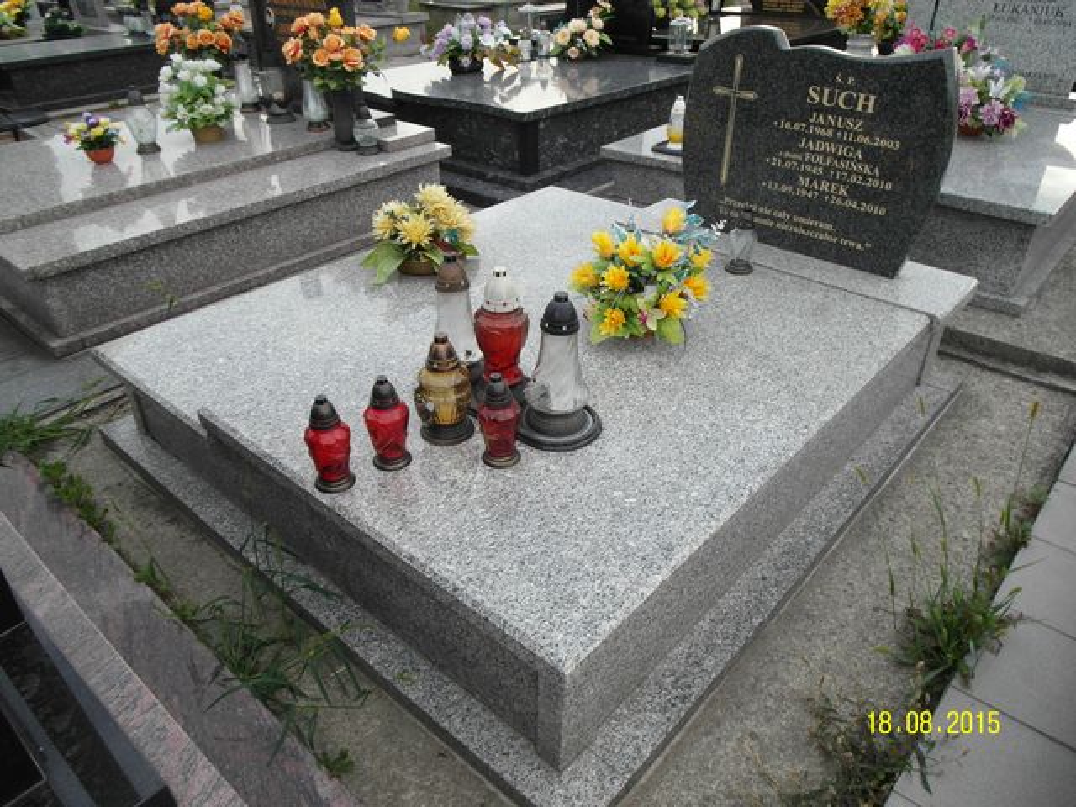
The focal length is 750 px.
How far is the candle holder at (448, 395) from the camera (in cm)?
180.2
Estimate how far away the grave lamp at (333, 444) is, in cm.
153.0
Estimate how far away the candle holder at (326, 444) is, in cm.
153.0
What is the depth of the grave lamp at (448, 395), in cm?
180.2
